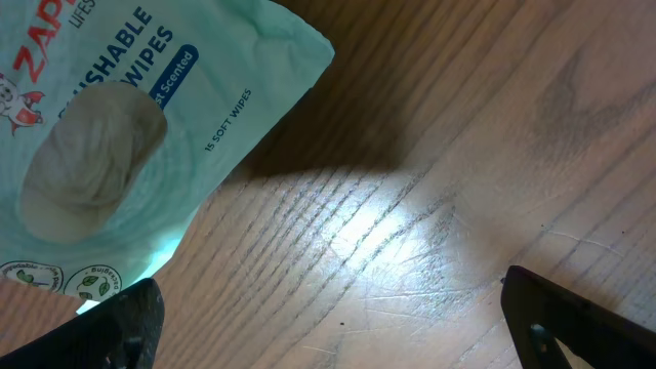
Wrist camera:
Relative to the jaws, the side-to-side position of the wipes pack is one inch to the left.
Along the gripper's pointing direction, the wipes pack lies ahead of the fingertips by one inch.
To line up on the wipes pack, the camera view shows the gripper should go up.
